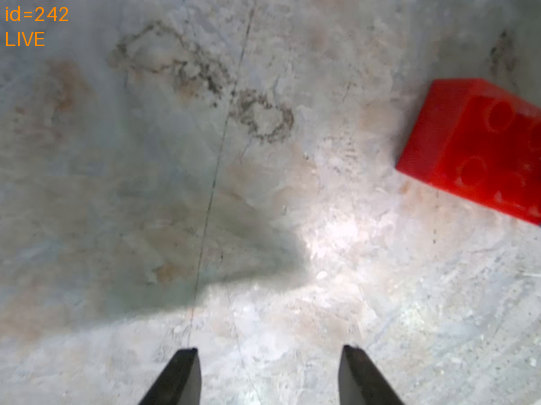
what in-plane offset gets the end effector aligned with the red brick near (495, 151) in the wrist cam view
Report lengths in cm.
right by 7.0 centimetres and up by 5.6 centimetres

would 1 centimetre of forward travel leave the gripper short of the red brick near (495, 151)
yes

